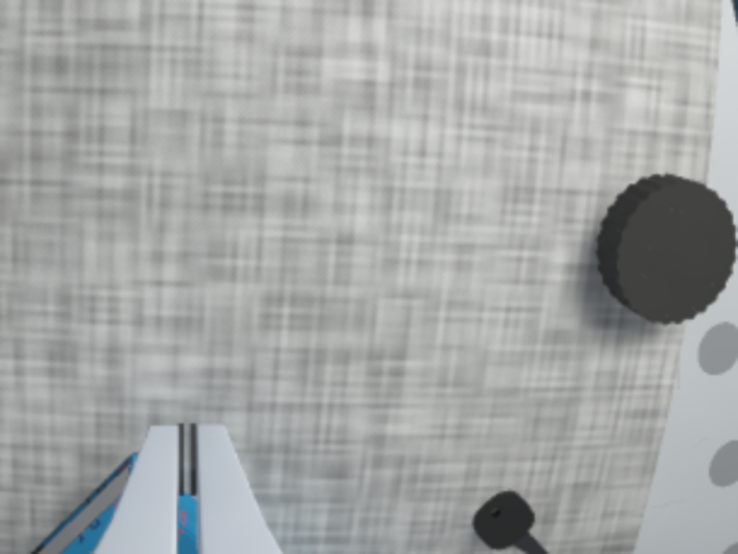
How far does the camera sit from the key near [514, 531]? 0.339 metres
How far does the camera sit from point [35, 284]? 0.280 metres
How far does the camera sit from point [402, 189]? 0.297 metres
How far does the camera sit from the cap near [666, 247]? 0.304 metres
